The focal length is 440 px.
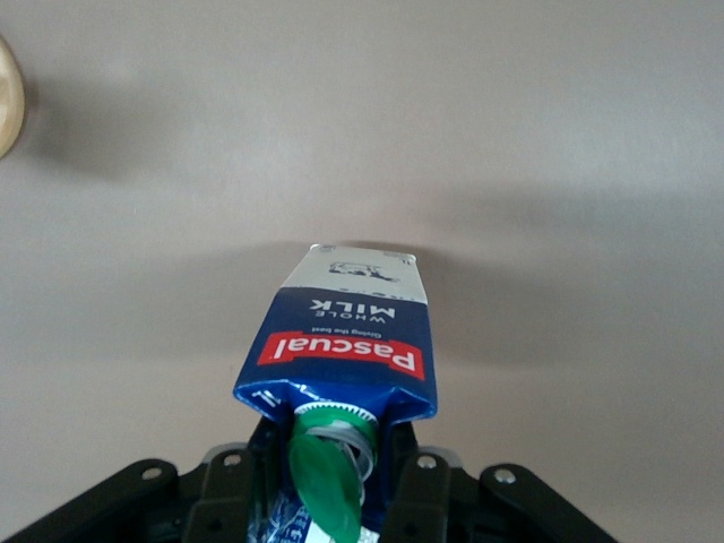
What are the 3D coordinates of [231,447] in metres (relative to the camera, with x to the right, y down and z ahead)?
(-0.039, 0.049, 0.126)

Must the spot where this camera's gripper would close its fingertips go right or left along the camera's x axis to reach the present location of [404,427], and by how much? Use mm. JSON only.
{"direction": "right", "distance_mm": 23}

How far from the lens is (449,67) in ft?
1.119

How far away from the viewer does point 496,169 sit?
0.357 m

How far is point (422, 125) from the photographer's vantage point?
35.1cm

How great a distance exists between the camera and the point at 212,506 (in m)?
0.091

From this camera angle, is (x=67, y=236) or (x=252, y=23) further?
(x=67, y=236)

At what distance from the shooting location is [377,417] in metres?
0.140

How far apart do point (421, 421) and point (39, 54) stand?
0.447 meters

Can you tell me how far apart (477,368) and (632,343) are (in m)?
0.138

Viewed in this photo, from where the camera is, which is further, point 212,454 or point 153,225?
point 153,225

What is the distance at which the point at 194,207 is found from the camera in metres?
0.372

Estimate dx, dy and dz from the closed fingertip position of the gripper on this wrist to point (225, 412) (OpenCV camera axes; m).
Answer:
(-0.122, 0.066, 0.249)

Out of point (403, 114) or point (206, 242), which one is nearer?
point (403, 114)

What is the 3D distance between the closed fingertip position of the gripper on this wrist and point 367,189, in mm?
241

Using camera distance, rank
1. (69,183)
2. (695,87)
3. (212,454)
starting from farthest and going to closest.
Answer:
1. (69,183)
2. (695,87)
3. (212,454)

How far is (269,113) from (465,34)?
0.165 meters

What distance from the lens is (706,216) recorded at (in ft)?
1.179

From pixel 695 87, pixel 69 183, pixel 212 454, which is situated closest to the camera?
pixel 212 454

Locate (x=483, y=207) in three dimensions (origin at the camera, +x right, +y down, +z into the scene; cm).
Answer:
(9.8, -5.7, 36.4)

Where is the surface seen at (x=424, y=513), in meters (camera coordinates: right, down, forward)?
(0.012, 0.049, 0.090)

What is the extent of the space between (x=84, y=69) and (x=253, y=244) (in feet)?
0.635

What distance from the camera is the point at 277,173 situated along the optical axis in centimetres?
36.3

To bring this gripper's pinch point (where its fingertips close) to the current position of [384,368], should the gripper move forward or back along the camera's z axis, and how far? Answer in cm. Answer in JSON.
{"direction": "back", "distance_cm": 2.0}

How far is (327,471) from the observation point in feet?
0.415

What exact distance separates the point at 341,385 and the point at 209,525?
58mm

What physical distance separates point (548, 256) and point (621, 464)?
0.714 ft
